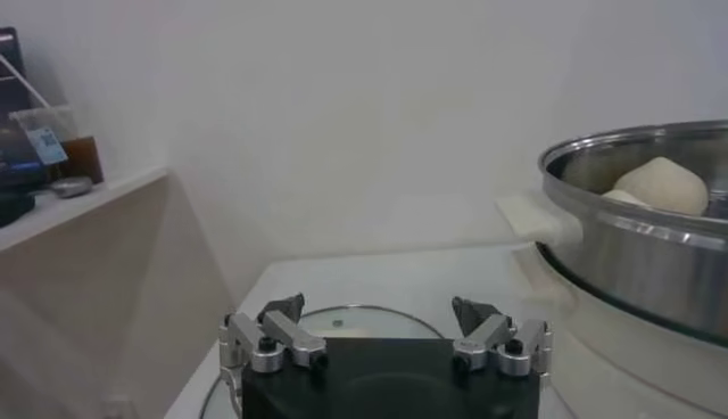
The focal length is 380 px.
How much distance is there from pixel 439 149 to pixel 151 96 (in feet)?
1.62

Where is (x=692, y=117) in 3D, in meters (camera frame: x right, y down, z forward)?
(0.480, -0.137, 0.545)

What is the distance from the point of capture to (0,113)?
22.93 inches

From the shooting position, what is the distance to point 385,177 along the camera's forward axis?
2.091 ft

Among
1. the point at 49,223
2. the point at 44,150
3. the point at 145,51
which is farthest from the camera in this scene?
the point at 145,51

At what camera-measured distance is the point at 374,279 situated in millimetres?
601

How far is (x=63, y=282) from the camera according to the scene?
80.5cm

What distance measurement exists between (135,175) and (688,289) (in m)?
0.73

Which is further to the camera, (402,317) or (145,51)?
(145,51)

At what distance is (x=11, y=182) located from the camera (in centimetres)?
61.9

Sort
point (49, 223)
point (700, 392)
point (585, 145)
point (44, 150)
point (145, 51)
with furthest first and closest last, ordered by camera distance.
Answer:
point (145, 51)
point (44, 150)
point (49, 223)
point (585, 145)
point (700, 392)

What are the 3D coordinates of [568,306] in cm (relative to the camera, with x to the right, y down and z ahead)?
(15.7, 7.4, 28.8)

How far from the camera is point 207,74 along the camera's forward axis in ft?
2.00

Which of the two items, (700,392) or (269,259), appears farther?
(269,259)

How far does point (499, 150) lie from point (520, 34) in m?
0.17

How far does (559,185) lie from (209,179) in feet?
1.92

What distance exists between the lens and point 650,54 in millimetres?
522

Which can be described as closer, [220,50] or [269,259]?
[220,50]

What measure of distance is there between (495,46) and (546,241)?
1.262 feet

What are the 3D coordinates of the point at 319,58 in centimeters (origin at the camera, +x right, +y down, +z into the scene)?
(-7.3, -23.7, 58.0)

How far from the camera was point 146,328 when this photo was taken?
82.6 centimetres

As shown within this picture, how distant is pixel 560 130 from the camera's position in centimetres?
57.8

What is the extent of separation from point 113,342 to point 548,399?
0.92 m
